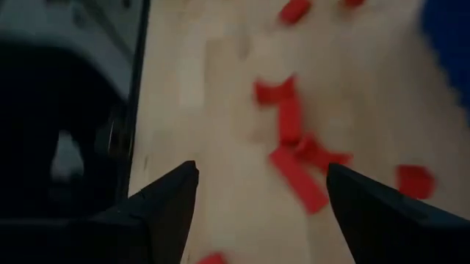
**Question:** Teleop question: on the wrist feed, do I drive up or down to aim at the small red plastic brick at (416, 183)?
**Answer:** down

**Question:** How long is a straight line from the fingertips to the red block at (309, 193)?
**Answer:** 8.1 in

**Question:** Please estimate how far the small red plastic brick at (416, 183) lies ahead of the gripper tips along its pointing axis.
**Answer:** 5.7 in

**Question:** Looking at the image, is the small red plastic brick at (416, 183) situated on the gripper's left or right?
**Answer:** right

